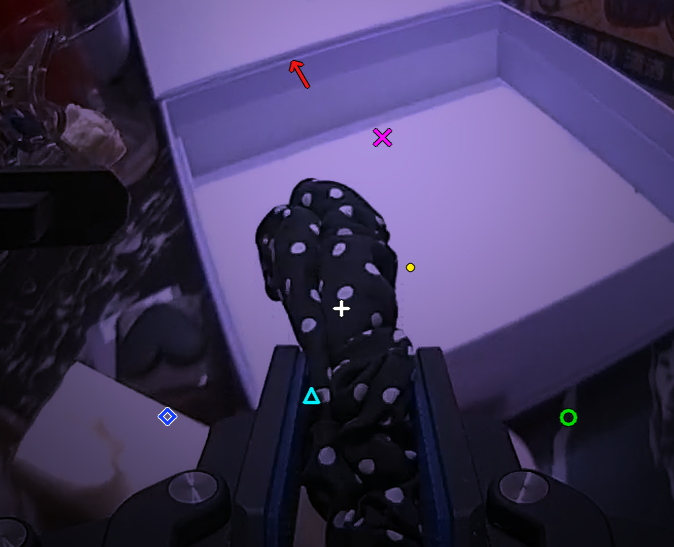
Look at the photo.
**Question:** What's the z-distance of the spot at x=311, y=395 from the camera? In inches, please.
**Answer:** ~4.4 inches

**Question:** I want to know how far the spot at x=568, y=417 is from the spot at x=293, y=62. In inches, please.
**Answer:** ~9.5 inches

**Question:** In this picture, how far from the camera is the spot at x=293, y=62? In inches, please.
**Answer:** ~13.6 inches

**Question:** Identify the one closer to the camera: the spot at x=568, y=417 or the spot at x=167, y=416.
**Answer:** the spot at x=167, y=416

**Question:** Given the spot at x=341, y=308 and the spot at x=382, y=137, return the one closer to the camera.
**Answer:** the spot at x=341, y=308

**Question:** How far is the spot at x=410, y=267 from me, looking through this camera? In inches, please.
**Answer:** ~11.7 inches

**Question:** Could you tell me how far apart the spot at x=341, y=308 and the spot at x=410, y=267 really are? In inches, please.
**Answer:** ~7.1 inches

